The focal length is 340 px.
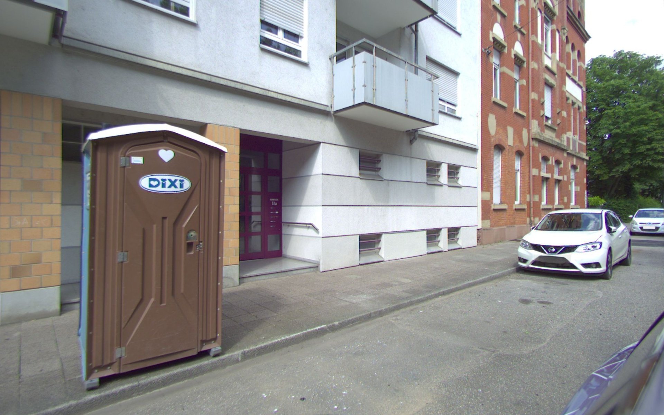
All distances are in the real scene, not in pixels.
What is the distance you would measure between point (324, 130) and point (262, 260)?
130 inches

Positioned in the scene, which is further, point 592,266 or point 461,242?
point 461,242

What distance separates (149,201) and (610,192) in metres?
48.5

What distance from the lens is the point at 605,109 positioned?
39.5 meters

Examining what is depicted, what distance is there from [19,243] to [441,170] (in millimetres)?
10302

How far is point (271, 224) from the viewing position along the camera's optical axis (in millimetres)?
8607

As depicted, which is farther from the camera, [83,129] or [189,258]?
[189,258]

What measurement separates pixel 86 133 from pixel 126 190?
399 centimetres

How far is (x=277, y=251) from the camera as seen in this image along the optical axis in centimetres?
869

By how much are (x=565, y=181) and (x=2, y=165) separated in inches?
897

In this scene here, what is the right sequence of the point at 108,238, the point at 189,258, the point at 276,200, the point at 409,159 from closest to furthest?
the point at 108,238 → the point at 189,258 → the point at 276,200 → the point at 409,159

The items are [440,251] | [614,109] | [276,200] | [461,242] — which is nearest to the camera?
[276,200]

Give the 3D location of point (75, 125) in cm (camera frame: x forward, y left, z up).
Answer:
(589, 432, 129)

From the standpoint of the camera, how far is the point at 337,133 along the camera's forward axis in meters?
7.98

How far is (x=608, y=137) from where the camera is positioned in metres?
38.4

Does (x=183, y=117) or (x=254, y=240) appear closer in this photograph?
(x=183, y=117)

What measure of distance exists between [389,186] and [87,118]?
22.1 ft

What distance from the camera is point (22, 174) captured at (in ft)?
14.3

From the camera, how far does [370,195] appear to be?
872 cm

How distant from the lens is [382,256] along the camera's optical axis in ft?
29.6

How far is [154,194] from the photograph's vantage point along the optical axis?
3.10 m

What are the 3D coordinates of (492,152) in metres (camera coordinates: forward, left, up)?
(13.34, -6.42, 1.91)

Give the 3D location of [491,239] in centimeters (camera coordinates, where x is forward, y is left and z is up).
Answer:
(1311, -628, -133)
